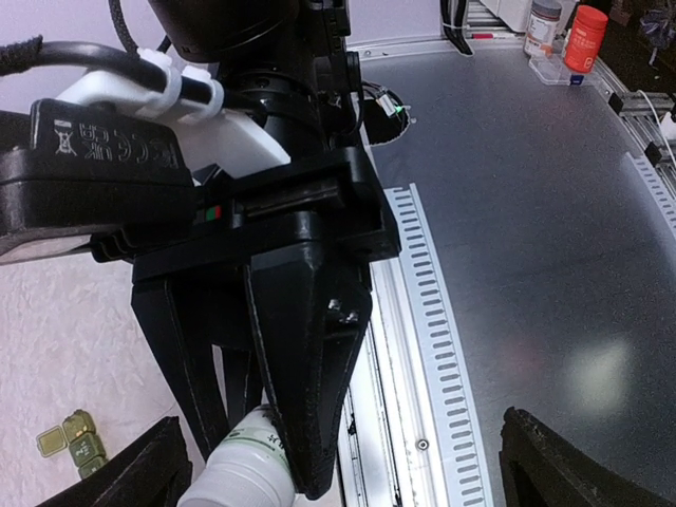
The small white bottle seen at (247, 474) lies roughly 3 cm from the fingertips.
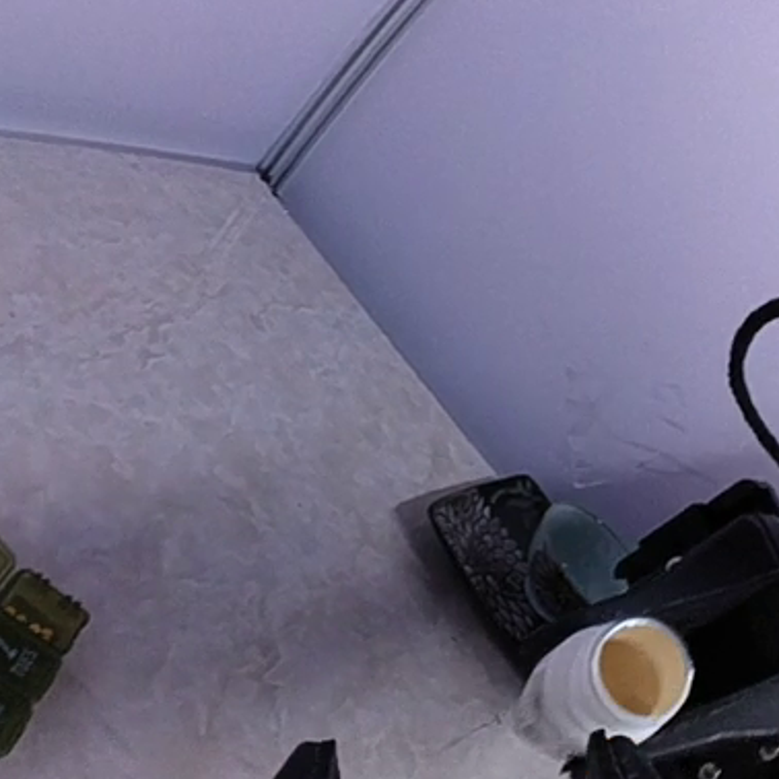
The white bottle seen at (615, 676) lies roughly 5 cm from the fingertips.
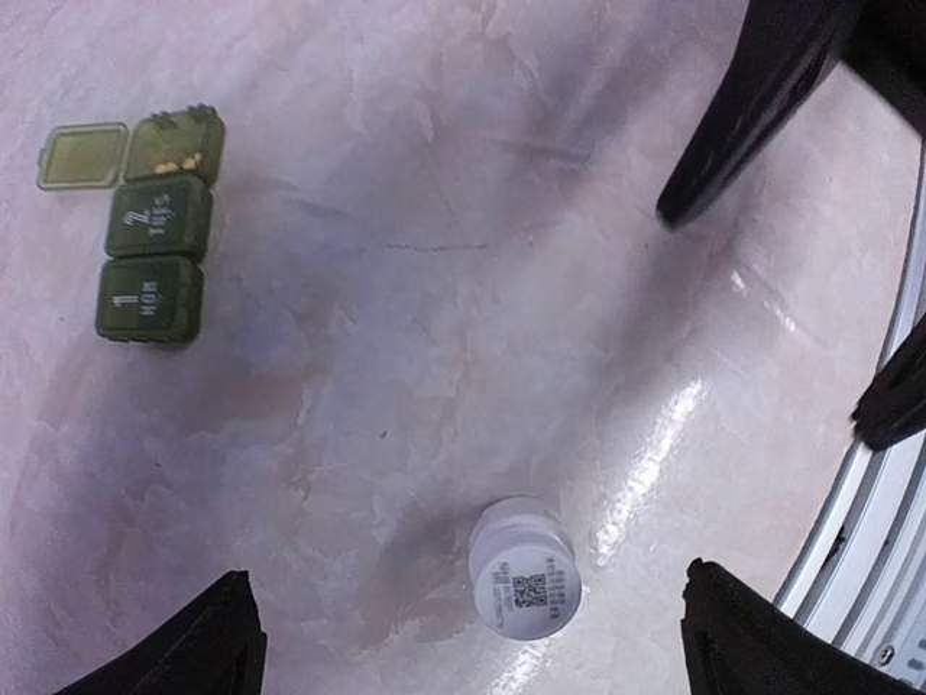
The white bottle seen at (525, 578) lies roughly 2 cm from the fingertips.
